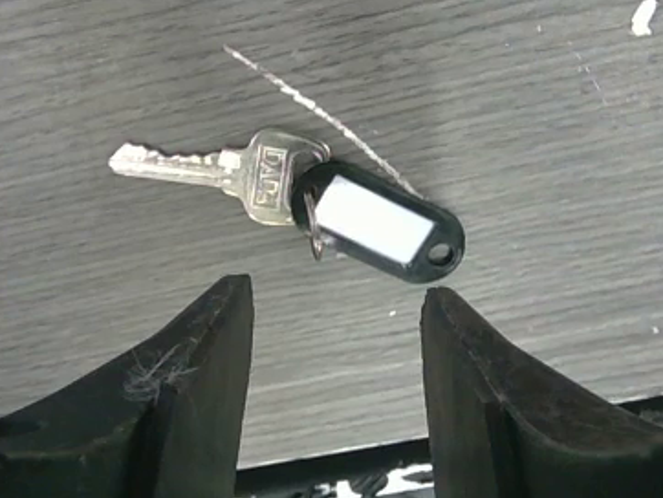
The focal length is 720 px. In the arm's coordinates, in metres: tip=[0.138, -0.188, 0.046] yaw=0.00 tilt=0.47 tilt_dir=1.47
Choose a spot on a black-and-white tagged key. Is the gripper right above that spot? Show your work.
Black-and-white tagged key: pixel (347, 207)
Going straight down, the gripper lands at: (328, 227)
Gap right in the image ≈ 0.004 m
Gap up in the image ≈ 0.006 m
Image right, in the arm's axes = (cos(yaw), sin(yaw)) = (cos(0.00), sin(0.00)) = (1.000, 0.000)
Image up, in the arm's axes = (-sin(yaw), cos(yaw)) = (0.000, 1.000)
Move = gap right · image right + gap up · image up = 0.004 · (1.000, 0.000) + 0.006 · (0.000, 1.000) = (0.004, 0.006) m
New position = tip + move = (0.138, -0.188) + (0.004, 0.006) = (0.142, -0.182) m
Distance to move = √(0.004² + 0.006²) = 0.007 m
Lined up (within 0.02 m)? 0.007 < 0.02, so yes
